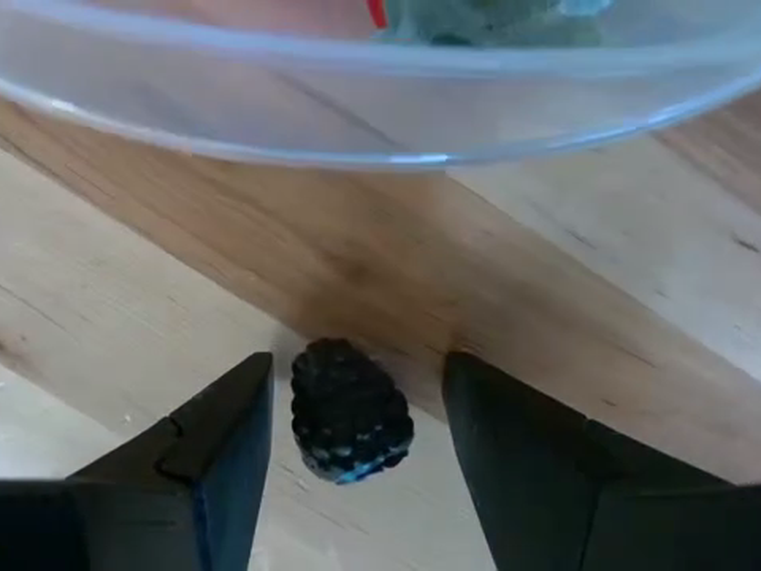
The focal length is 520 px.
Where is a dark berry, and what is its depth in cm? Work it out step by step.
Location: (349, 411)
Edges: (319, 340), (372, 474)
Apparent size = √((372 − 319)² + (474 − 340)²) = 144 px
True size ≈ 2.7 cm
Depth = focal length × true size / apparent size = 520 × 2.7 / 144 = 9.8 cm
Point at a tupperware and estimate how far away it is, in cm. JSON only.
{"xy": [333, 111], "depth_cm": 10.1}
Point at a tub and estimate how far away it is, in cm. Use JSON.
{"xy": [287, 111], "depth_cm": 10.2}
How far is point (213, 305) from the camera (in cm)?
11.3
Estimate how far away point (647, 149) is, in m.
0.099
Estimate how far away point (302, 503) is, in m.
0.121
